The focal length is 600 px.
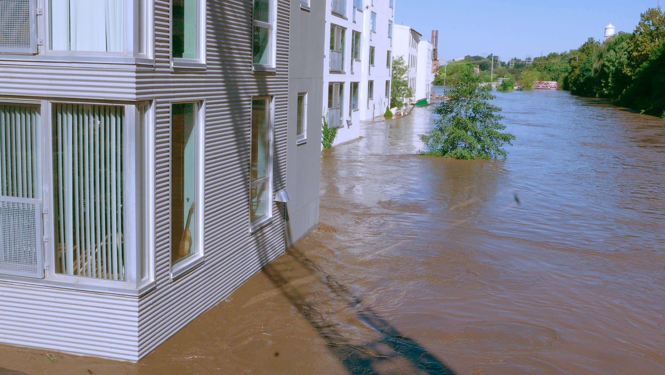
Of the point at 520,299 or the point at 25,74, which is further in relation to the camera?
the point at 520,299

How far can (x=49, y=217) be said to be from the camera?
6778mm

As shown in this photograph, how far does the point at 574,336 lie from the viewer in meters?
8.59

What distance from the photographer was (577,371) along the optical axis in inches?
294

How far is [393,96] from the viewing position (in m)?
51.9

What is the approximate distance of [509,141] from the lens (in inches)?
1061

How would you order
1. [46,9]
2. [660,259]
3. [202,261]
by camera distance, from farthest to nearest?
[660,259], [202,261], [46,9]

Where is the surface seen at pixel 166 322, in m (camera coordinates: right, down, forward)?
(-2.03, 1.65, 7.40)

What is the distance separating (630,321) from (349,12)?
24.0 meters

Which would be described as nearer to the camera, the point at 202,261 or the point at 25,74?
the point at 25,74

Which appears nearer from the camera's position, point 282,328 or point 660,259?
point 282,328

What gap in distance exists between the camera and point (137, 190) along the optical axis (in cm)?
663

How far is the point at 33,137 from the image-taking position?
6.76 m

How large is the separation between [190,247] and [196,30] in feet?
9.33

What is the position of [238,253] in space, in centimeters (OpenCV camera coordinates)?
(-148, 104, 944)

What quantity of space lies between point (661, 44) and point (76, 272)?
2809 inches

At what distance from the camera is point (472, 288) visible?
1050 cm

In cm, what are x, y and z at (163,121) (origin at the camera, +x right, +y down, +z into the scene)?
(-196, -77, 695)

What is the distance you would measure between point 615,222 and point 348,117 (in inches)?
688

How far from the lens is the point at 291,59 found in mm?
11146

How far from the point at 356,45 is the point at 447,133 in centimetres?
924

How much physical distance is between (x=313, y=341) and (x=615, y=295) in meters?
5.76

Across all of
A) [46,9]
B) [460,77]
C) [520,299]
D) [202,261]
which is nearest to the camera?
[46,9]
